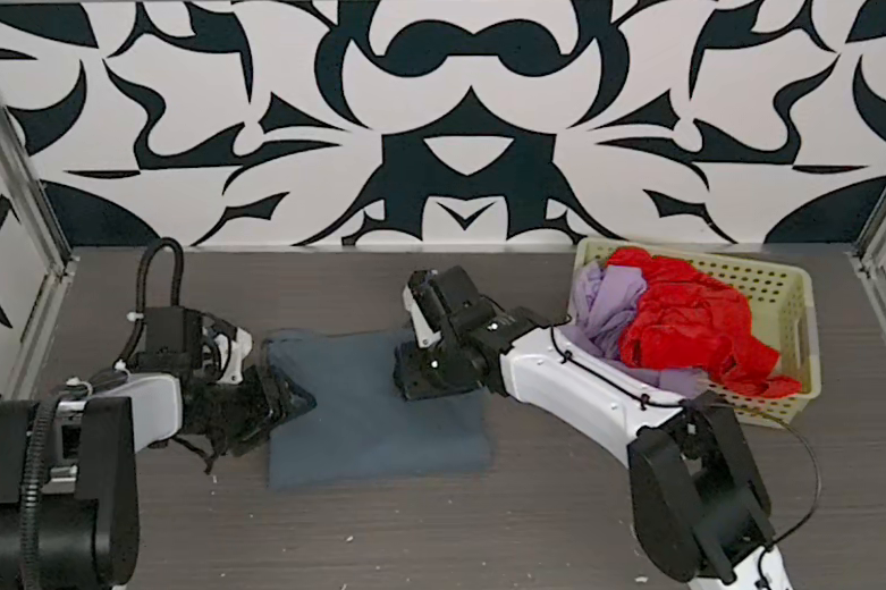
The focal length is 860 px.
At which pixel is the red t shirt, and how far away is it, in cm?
(684, 320), 100.3 cm
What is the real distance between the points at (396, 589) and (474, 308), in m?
0.312
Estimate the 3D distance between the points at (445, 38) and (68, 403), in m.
0.646
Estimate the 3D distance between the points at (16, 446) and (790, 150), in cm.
102.1
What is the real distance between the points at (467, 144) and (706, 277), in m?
0.362
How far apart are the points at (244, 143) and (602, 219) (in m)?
0.518
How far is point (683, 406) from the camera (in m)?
0.678
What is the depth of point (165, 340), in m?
0.864
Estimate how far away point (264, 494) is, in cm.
98.8
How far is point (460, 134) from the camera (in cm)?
113.0
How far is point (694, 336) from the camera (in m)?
0.958
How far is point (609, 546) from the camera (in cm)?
94.8
